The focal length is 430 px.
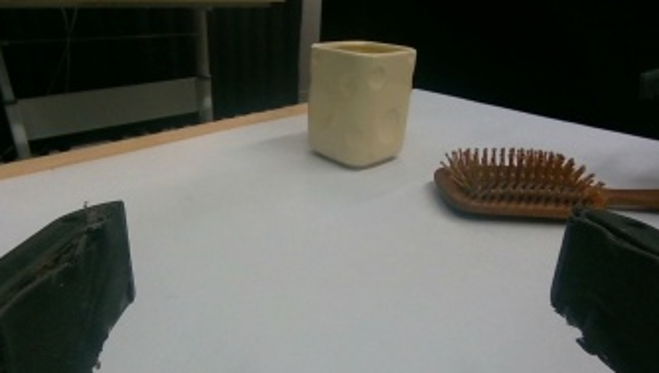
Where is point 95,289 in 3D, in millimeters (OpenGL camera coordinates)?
(-43, -19, -75)

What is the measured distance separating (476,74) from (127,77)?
4.665ft

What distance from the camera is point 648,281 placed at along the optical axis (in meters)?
0.07

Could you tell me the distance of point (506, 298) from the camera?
0.26 meters

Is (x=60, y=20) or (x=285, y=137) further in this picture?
(x=60, y=20)

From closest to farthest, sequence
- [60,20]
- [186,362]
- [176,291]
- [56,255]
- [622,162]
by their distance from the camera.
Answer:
[56,255] < [186,362] < [176,291] < [622,162] < [60,20]

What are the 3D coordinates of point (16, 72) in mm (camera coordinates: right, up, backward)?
(-1151, 423, -1500)

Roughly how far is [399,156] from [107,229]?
1.327ft

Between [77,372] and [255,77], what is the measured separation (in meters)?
2.46

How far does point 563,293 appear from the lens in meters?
0.09

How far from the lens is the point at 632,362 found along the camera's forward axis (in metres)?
0.08

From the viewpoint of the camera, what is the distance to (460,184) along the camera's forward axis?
1.174 ft

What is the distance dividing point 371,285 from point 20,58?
1774 millimetres

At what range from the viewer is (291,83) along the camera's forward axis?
2630mm

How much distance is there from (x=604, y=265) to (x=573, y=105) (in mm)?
1264

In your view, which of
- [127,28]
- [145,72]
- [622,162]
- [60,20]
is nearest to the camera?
[622,162]

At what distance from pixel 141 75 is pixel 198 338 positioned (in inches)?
75.59

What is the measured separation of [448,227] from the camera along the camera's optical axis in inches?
13.02

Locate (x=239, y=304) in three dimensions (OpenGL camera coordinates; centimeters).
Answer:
(-5.0, -6.6, -23.1)

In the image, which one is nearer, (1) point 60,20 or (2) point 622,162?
(2) point 622,162

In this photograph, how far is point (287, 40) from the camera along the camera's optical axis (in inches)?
95.97

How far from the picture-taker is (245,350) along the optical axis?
0.20 metres

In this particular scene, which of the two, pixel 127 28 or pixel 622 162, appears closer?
pixel 622 162
